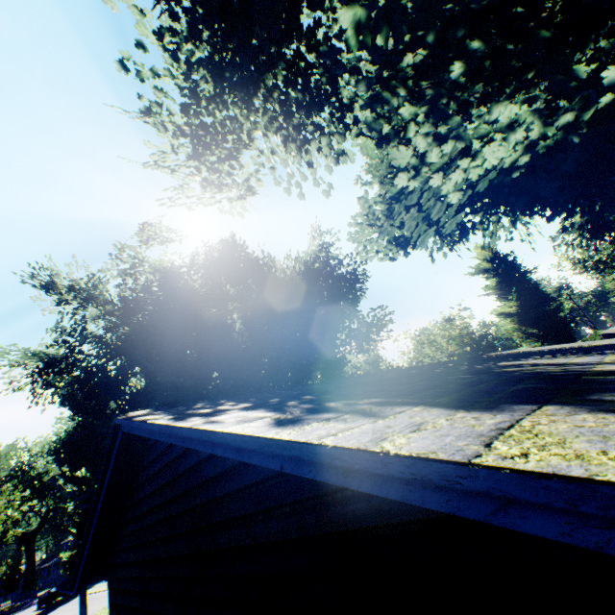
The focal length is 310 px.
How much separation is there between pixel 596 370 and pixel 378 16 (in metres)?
4.76

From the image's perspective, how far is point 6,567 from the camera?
191 feet

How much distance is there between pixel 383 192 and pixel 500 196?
14.8ft

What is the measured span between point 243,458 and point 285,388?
4.66 meters

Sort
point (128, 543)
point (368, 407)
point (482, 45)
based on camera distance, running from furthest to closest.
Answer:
point (128, 543), point (482, 45), point (368, 407)

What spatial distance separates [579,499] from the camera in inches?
30.5

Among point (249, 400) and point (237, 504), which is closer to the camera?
point (237, 504)

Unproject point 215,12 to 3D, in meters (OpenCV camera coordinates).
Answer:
(-1.54, -4.94, 5.14)

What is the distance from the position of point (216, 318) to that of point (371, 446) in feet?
63.8

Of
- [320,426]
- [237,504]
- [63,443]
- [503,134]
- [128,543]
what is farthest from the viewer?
[63,443]

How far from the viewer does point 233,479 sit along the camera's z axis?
319 cm

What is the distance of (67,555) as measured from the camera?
44.6 m

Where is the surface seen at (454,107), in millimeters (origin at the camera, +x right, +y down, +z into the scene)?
(2392, -3271, 5020)

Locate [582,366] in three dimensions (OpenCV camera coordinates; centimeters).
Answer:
(314, 67, 351)

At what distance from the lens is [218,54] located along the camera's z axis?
7793 millimetres

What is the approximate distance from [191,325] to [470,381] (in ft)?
65.6

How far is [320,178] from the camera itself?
1051cm

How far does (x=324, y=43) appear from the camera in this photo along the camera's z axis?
6.96m

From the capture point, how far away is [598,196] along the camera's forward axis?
9.37 meters

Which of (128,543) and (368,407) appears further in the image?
(128,543)

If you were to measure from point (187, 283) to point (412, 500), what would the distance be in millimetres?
21696

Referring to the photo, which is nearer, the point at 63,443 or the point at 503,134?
the point at 503,134

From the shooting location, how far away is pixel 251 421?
245cm
